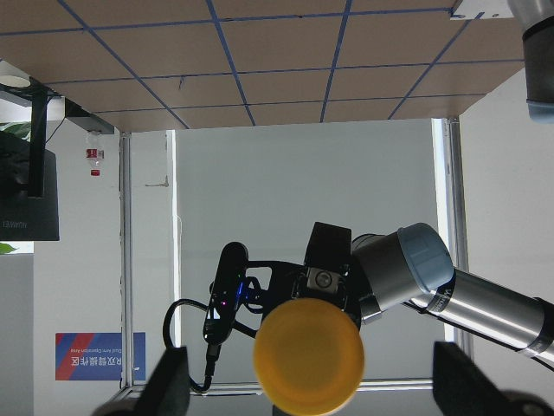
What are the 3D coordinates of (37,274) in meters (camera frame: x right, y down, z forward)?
(-1.563, 0.429, 2.602)

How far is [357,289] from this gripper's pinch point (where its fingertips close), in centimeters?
28.0

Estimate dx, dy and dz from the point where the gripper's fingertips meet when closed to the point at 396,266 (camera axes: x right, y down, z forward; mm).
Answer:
(114, 5, 269)

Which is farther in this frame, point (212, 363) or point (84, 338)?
point (84, 338)

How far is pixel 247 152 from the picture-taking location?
2.590 meters

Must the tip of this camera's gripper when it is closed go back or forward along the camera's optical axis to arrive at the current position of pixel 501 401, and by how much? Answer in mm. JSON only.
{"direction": "back", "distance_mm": 51}

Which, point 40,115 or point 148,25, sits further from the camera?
point 40,115

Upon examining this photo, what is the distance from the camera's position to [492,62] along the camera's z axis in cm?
97.7

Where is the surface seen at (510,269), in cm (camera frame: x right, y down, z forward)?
(136.5, 36.5, 237.0)

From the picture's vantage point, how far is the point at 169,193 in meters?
2.610

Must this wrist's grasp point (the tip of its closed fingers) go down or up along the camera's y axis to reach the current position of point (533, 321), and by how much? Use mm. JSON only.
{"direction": "down", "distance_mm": 97}

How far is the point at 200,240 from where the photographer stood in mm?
2590

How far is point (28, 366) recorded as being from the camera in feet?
8.534

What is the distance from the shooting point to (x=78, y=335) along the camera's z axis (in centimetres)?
255.2

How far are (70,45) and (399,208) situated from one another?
205.8 centimetres

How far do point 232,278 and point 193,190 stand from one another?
7.647 feet

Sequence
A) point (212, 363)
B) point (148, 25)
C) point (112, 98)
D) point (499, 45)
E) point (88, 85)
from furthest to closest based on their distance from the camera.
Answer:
point (112, 98) > point (88, 85) > point (499, 45) > point (148, 25) > point (212, 363)

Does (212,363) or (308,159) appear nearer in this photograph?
(212,363)

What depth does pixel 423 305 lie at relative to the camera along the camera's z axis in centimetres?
55.6

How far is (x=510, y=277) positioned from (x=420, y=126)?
3.419ft

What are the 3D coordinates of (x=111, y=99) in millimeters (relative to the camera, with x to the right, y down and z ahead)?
(-471, -306, 1132)

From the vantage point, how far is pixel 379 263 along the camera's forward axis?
1.419ft

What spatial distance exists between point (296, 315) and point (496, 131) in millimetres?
2648

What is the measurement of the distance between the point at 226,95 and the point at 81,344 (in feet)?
7.037

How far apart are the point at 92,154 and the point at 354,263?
1288 millimetres

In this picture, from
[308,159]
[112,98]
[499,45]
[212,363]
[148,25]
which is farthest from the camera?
[308,159]

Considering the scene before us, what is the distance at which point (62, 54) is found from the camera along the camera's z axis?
84.6 centimetres
